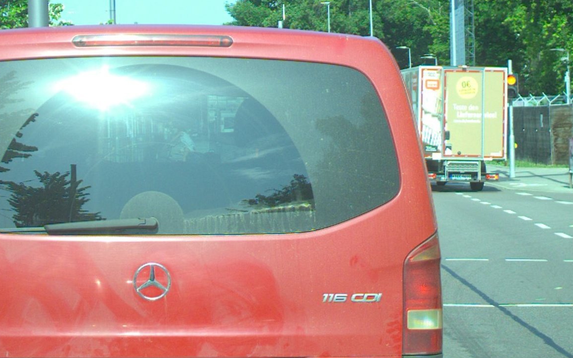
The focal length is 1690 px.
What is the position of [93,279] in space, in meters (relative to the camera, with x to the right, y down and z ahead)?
(-0.57, 0.29, 4.94)

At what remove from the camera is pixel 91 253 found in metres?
4.91

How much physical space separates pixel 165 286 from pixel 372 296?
2.02ft

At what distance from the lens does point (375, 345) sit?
198 inches

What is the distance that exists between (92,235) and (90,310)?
221 millimetres

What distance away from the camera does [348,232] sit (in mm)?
5004

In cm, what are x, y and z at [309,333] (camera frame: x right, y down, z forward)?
(7, 45, 499)

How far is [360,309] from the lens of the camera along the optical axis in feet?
16.4

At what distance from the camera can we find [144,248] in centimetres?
500

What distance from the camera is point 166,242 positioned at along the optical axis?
16.2 ft

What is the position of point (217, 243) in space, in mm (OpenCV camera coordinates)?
(-201, 188, 4970)

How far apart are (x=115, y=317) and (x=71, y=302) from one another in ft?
0.45

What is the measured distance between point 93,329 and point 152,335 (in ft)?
0.60

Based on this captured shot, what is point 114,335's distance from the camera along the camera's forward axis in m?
4.94

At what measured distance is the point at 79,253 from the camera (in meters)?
4.94

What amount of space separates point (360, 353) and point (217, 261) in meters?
0.50

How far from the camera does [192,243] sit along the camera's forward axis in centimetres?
497

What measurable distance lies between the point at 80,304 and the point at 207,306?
0.37 meters
